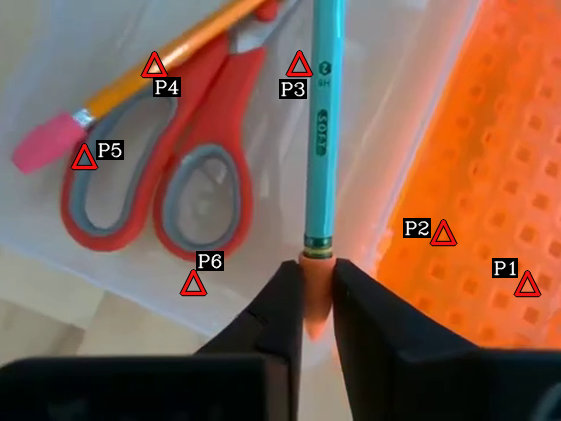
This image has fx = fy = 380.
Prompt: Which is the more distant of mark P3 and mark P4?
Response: mark P3

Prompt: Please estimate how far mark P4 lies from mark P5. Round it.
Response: 4 cm

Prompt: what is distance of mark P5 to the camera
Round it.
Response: 14 cm

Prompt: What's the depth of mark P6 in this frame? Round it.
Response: 16 cm

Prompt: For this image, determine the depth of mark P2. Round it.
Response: 18 cm

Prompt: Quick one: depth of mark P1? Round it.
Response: 18 cm

